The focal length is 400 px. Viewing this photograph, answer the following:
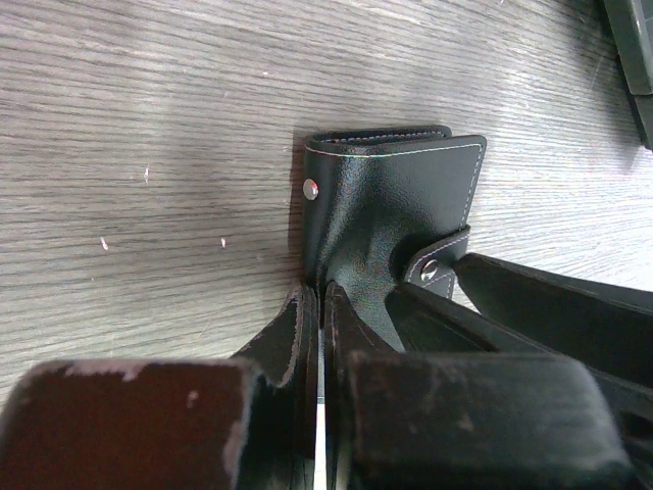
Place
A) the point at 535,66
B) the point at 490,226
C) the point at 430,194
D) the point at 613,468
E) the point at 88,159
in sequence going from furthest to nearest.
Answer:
the point at 490,226 → the point at 535,66 → the point at 430,194 → the point at 88,159 → the point at 613,468

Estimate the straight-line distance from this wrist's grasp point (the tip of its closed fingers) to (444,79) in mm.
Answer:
98

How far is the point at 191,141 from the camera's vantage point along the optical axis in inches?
4.47

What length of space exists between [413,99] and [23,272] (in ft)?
0.45

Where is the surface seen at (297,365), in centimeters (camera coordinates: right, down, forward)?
(-0.6, 2.2, 7.6)

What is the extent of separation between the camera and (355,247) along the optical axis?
0.462ft

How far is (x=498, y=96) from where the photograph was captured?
179 mm

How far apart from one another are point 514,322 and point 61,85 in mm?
163

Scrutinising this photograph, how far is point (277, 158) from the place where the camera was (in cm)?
13.0

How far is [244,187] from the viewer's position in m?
0.13

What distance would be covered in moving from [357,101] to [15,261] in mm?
112

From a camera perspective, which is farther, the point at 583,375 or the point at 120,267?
the point at 120,267

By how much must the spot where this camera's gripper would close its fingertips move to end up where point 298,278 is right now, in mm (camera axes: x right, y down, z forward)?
(-8, -6, 4)

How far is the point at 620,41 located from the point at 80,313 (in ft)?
0.78

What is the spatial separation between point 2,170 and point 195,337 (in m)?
0.07

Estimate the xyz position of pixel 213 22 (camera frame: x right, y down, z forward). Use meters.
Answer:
(-0.030, -0.060, 0.105)

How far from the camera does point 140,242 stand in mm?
116

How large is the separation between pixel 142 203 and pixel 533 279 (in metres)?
0.13

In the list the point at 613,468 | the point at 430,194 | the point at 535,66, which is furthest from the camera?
the point at 535,66

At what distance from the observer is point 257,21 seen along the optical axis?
0.11m

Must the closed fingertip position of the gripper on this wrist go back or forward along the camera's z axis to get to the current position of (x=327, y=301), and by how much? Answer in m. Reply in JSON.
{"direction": "back", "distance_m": 0.026}

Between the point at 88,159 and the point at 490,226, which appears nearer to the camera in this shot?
the point at 88,159

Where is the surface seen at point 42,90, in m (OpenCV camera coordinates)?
(-0.066, -0.036, 0.091)

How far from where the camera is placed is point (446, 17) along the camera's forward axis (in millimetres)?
147

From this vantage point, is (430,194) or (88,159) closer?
(88,159)

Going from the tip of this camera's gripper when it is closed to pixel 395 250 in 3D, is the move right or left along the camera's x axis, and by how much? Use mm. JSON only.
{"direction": "right", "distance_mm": 29}

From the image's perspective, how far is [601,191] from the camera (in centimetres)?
27.5
